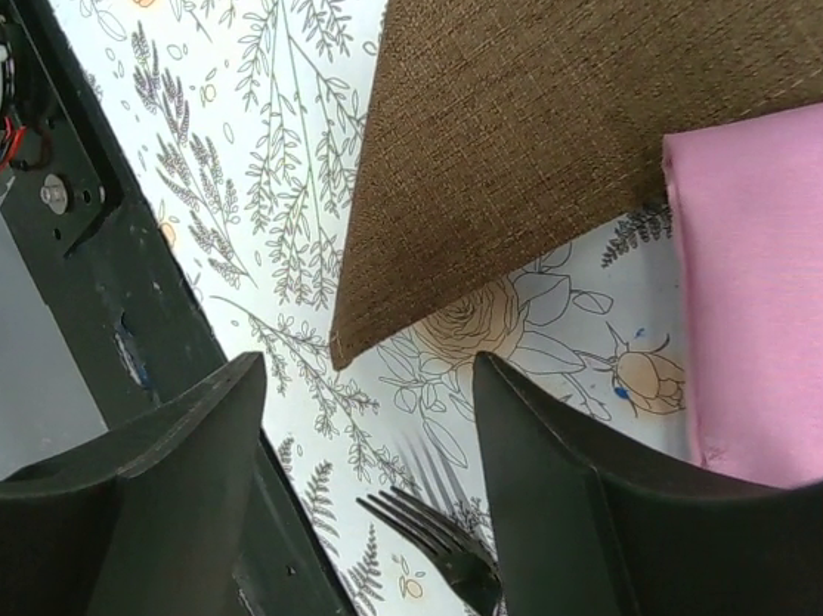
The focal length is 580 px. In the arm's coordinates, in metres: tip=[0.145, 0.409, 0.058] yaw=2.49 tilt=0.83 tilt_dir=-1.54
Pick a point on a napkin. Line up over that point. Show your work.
Napkin: pixel (754, 186)
Going straight down, the gripper lands at: (442, 324)
Offset right in the image ~ 0.077 m
Offset up in the image ~ 0.047 m
Image right, in the arm's axes = (cos(yaw), sin(yaw)) = (cos(2.49), sin(2.49)) = (-0.795, 0.606)
Image up, in the arm's axes = (-sin(yaw), cos(yaw)) = (-0.606, -0.795)
Move = offset right * image right + offset up * image up = 0.077 * (-0.795, 0.606) + 0.047 * (-0.606, -0.795) = (-0.090, 0.009) m
Goal = tip + move = (0.145, 0.409) + (-0.090, 0.009) = (0.055, 0.418) m
Distance to move = sqrt((-0.090)**2 + 0.009**2) = 0.090 m
Lined up to begin with (within 0.02 m)? 0.090 >= 0.02, so no
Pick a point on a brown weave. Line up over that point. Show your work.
Brown weave: pixel (547, 50)
Going straight down, the gripper lands at: (442, 324)
Offset right in the image ~ 0.030 m
Offset up in the image ~ 0.077 m
Image right, in the arm's axes = (cos(yaw), sin(yaw)) = (cos(2.49), sin(2.49)) = (-0.795, 0.606)
Image up, in the arm's axes = (-sin(yaw), cos(yaw)) = (-0.606, -0.795)
Move = offset right * image right + offset up * image up = 0.030 * (-0.795, 0.606) + 0.077 * (-0.606, -0.795) = (-0.071, -0.043) m
Goal = tip + move = (0.145, 0.409) + (-0.071, -0.043) = (0.074, 0.366) m
Distance to move = sqrt((-0.071)**2 + (-0.043)**2) = 0.083 m
Lined up to begin with (within 0.02 m)? 0.083 >= 0.02, so no
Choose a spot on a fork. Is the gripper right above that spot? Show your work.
Fork: pixel (458, 557)
Going straight down, the gripper lands at: (442, 324)
Offset right in the image ~ 0.009 m
Offset up in the image ~ -0.083 m
Image right, in the arm's axes = (cos(yaw), sin(yaw)) = (cos(2.49), sin(2.49)) = (-0.795, 0.606)
Image up, in the arm's axes = (-sin(yaw), cos(yaw)) = (-0.606, -0.795)
Move = offset right * image right + offset up * image up = 0.009 * (-0.795, 0.606) + (-0.083) * (-0.606, -0.795) = (0.043, 0.071) m
Goal = tip + move = (0.145, 0.409) + (0.043, 0.071) = (0.188, 0.480) m
Distance to move = sqrt(0.043**2 + 0.071**2) = 0.083 m
Lined up (within 0.02 m)? 0.083 >= 0.02, so no
